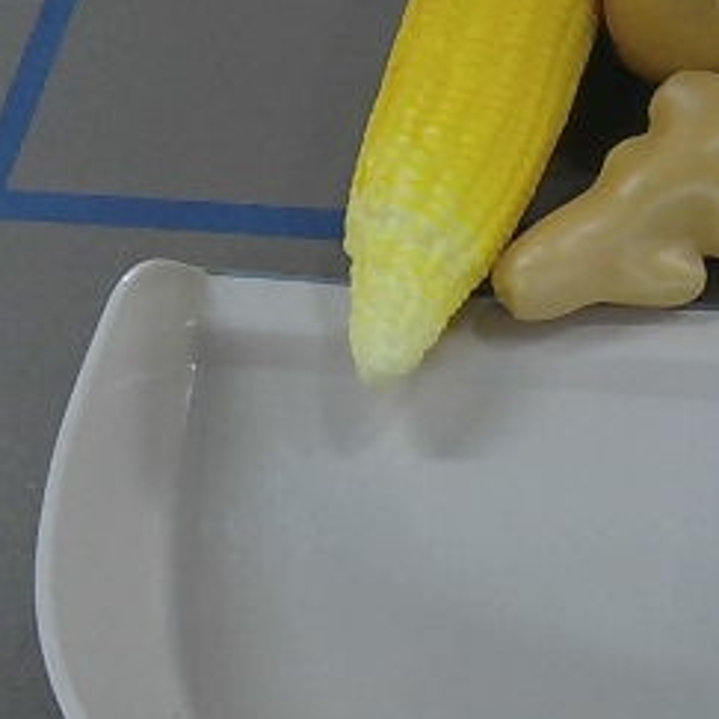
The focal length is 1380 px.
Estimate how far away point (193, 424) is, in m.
0.330
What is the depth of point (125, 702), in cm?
27.7
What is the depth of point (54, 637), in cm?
25.2
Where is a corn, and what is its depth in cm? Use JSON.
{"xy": [498, 28], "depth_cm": 32.4}
